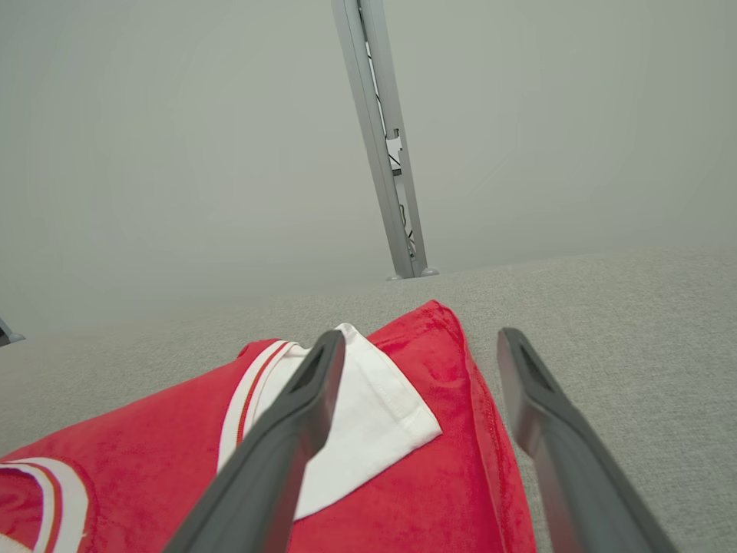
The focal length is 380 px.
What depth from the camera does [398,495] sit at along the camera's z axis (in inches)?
7.30

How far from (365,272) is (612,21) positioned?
55.7 cm

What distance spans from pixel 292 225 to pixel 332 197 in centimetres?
9.5

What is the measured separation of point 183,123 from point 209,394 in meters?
0.58

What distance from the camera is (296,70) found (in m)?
0.63

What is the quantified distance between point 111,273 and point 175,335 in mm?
516

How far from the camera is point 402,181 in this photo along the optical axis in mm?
676

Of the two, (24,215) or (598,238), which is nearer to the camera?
(598,238)

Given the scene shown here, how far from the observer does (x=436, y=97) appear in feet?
2.01

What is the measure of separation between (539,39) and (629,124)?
19.5 cm

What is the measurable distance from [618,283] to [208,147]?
668 mm

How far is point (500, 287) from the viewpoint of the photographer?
1.219 feet

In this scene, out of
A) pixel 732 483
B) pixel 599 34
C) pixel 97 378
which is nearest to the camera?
pixel 732 483

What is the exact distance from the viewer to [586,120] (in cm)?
58.2

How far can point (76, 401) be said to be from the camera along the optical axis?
35.3 cm

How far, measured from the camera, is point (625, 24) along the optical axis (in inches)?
20.59

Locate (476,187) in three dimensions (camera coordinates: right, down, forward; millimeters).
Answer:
(189, -155, 656)

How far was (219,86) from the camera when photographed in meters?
0.66

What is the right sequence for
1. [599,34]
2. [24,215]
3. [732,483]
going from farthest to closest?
[24,215] → [599,34] → [732,483]

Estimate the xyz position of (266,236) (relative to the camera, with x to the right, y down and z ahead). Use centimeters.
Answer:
(-19.1, -7.3, 75.2)

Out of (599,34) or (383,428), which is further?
(599,34)

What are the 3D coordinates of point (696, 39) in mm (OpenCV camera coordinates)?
(480, -352, 509)

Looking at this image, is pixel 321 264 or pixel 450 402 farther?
pixel 321 264
